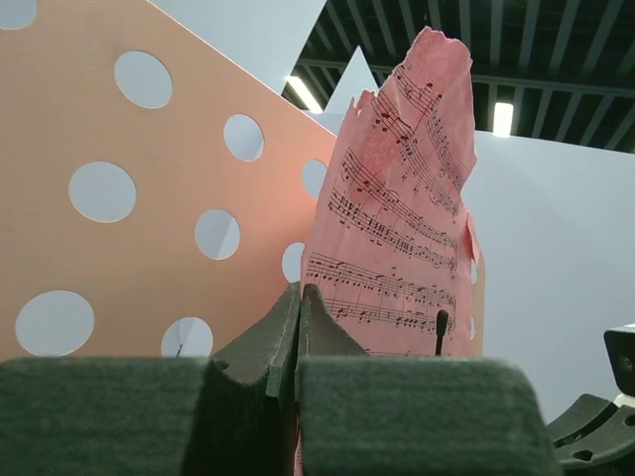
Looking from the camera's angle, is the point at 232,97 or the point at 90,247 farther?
the point at 232,97

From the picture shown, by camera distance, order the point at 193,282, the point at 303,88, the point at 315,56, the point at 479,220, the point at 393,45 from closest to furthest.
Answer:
the point at 193,282 < the point at 479,220 < the point at 393,45 < the point at 315,56 < the point at 303,88

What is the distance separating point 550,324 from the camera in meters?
0.560

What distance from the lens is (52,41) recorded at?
10.4 cm

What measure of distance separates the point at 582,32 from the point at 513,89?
609mm

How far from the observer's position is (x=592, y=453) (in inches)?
7.39

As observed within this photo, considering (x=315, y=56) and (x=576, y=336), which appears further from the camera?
(x=315, y=56)

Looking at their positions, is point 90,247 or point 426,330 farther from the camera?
point 426,330

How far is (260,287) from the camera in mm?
163

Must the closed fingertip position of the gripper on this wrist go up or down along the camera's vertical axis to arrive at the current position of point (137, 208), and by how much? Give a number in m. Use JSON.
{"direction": "up", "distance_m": 0.030}

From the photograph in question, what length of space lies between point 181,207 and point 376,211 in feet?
0.268

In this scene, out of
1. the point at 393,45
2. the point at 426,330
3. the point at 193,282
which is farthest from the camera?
the point at 393,45

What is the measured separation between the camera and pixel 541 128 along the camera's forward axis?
9.263 feet

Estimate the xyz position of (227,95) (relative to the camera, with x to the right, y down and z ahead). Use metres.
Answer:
(-0.037, -0.058, 0.152)

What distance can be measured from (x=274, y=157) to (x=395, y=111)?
0.180 ft

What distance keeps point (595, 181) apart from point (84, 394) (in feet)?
2.329

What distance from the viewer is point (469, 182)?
0.653m

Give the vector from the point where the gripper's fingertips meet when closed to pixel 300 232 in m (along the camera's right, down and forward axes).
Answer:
(-0.003, -0.024, 0.033)

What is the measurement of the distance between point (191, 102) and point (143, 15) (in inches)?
1.17

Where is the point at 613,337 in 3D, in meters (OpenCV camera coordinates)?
(0.184, 0.060, 0.242)

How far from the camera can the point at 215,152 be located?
0.479 ft

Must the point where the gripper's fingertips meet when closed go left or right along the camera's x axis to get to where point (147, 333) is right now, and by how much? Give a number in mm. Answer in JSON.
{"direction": "left", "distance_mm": 50}

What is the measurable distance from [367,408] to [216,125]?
137 mm

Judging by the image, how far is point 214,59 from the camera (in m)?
0.147

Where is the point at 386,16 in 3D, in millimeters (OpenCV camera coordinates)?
(399, -1377, 2343)

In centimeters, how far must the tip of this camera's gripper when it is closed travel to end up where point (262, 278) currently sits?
2.4

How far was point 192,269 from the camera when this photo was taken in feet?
0.455
